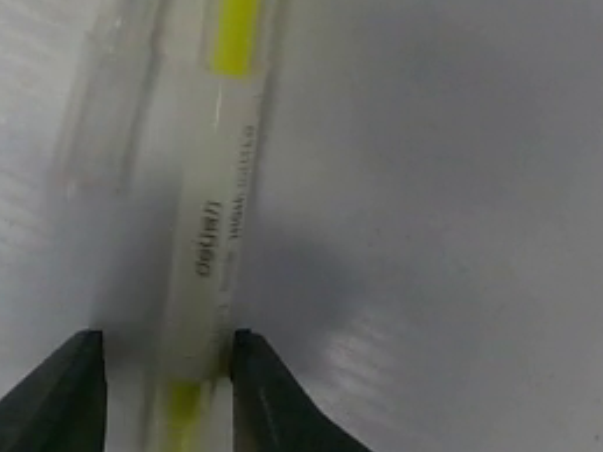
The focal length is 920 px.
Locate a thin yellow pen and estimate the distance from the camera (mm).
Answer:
[229, 85], 133 mm

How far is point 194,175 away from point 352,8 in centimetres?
3.3

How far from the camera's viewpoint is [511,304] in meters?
0.150

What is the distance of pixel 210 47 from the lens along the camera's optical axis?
5.15 inches

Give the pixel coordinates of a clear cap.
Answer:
(115,73)

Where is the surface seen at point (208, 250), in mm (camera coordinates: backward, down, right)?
(-142, 4, -15)

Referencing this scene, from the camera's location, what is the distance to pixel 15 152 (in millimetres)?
134

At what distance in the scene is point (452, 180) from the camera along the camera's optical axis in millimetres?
142

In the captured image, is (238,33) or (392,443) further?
(392,443)

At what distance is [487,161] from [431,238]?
0.014m

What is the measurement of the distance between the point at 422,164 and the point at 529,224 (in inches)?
0.78

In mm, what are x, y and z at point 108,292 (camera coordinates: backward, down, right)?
(-143, 11, -31)

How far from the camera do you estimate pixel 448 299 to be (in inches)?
5.86

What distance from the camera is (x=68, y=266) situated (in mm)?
141

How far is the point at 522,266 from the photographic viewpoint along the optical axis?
0.148m

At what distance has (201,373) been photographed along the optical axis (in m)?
0.148

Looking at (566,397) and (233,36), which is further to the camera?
(566,397)

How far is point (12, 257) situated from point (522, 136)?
80 millimetres
